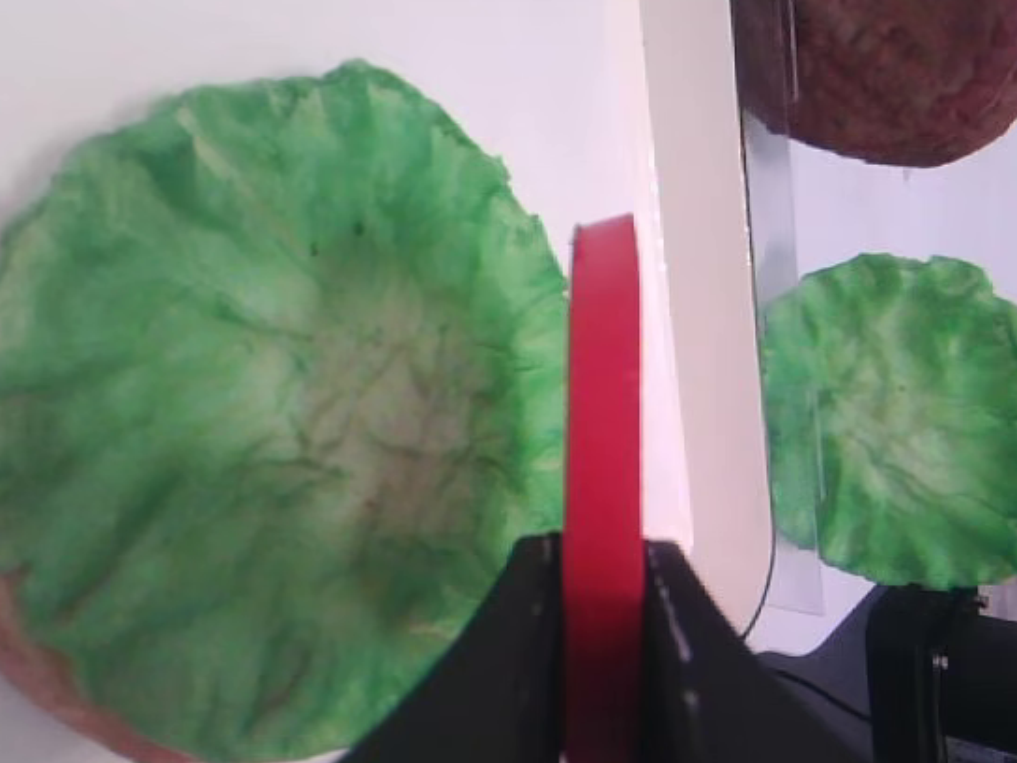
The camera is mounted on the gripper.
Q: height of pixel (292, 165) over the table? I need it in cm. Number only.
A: 2.2
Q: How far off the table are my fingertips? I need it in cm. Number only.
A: 8.3
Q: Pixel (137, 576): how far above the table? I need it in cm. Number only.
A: 2.1
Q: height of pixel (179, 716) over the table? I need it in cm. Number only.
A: 2.2
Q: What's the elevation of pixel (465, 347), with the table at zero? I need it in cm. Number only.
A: 2.2
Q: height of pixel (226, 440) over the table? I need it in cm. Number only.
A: 2.0
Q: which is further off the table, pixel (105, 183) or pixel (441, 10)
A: pixel (105, 183)
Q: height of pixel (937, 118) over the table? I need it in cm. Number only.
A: 7.2
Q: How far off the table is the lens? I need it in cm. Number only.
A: 15.6
